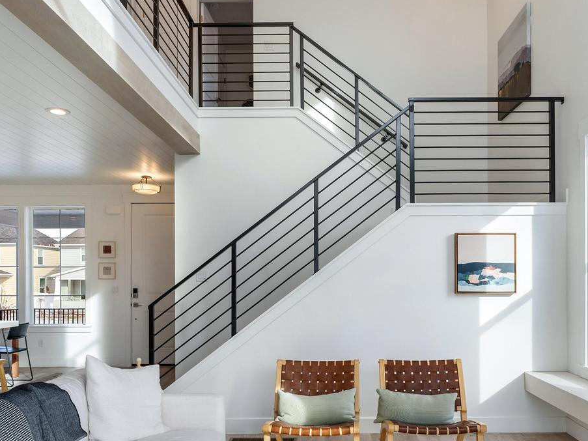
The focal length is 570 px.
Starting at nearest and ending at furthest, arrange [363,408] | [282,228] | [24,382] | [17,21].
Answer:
1. [17,21]
2. [363,408]
3. [282,228]
4. [24,382]

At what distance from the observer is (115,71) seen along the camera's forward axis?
3719 millimetres

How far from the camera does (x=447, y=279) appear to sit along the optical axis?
187 inches

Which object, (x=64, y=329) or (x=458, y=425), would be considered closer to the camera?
(x=458, y=425)

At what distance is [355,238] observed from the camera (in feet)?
20.0

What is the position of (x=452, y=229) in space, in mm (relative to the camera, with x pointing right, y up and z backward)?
(1354, -98, -4805)

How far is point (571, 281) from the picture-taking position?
4.58 m

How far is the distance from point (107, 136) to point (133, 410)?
3122 millimetres

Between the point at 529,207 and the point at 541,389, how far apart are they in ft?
4.97

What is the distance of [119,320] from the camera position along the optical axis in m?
8.07

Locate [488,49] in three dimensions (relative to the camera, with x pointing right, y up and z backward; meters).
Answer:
(2.40, 2.03, -7.15)

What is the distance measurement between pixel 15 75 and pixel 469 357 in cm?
393

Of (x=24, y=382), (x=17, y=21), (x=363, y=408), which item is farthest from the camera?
(x=24, y=382)

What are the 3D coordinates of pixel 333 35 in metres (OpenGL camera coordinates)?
(0.51, 2.22, -7.40)

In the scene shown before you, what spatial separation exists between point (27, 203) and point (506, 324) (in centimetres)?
679

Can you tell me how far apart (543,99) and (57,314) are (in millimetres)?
6850

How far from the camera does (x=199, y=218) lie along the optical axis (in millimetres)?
5927

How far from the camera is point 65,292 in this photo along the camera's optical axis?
8.31 m

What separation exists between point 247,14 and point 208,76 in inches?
47.7

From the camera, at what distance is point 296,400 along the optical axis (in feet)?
12.4

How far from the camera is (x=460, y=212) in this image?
15.7 feet

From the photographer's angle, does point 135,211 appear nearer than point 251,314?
No

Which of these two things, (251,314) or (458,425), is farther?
(251,314)
